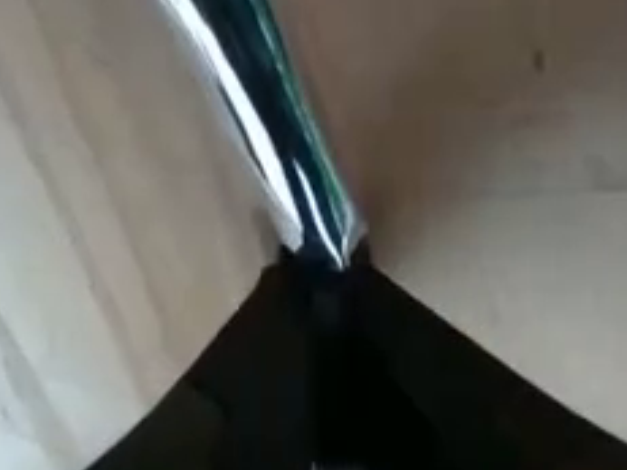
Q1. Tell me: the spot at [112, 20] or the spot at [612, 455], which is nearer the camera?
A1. the spot at [612, 455]

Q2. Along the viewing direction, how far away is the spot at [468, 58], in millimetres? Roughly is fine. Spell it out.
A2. eighty-eight millimetres

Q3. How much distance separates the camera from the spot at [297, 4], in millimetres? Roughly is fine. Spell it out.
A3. eighty-seven millimetres

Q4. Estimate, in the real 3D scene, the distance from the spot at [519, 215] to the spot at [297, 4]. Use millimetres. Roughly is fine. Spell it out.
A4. thirty-five millimetres

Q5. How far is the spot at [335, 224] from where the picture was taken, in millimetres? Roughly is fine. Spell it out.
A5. ninety-nine millimetres

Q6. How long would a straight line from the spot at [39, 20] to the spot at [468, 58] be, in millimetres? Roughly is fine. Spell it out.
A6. forty-six millimetres

